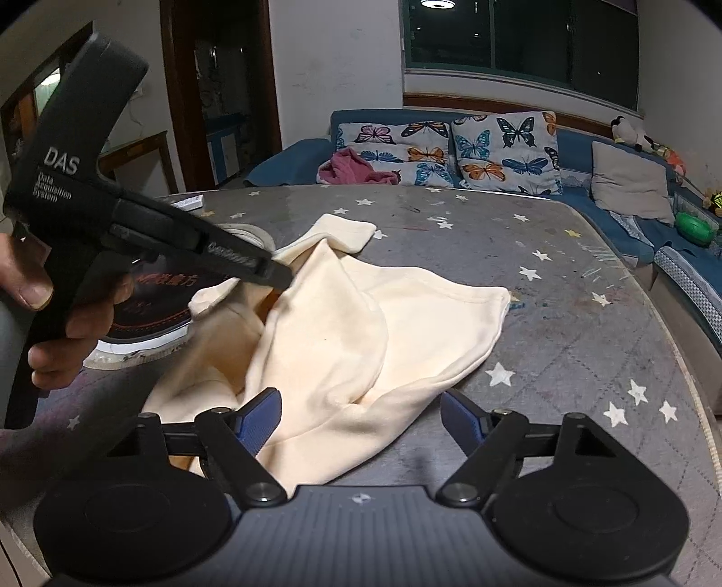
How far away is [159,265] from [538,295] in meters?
0.481

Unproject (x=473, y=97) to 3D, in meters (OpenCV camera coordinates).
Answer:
(0.733, -1.403, 1.775)

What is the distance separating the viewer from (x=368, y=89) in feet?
5.529

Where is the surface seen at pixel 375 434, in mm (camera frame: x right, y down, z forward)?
(8, 69, 181)

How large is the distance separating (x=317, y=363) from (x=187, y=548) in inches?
7.79

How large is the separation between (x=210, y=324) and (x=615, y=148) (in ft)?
7.340

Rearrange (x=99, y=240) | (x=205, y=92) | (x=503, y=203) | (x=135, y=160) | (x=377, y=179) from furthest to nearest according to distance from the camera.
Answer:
(x=205, y=92)
(x=135, y=160)
(x=377, y=179)
(x=503, y=203)
(x=99, y=240)

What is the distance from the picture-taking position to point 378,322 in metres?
0.261

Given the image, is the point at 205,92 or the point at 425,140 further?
the point at 205,92

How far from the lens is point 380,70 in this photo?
5.267 ft

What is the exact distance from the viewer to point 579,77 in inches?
69.67

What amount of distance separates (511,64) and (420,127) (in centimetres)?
130.7

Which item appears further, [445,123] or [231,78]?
[231,78]

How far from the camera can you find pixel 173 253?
0.398 feet

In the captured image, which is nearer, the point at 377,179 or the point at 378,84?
the point at 377,179

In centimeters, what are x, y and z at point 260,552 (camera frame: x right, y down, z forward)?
(-1.5, 3.6, 4.0)

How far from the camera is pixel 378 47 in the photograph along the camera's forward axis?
151.0cm

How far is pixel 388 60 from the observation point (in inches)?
61.40

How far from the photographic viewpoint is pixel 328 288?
272mm

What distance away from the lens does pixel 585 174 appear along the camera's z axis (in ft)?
5.077

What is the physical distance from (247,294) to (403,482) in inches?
5.83

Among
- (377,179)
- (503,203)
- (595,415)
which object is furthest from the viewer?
(377,179)

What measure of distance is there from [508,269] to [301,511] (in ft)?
1.165
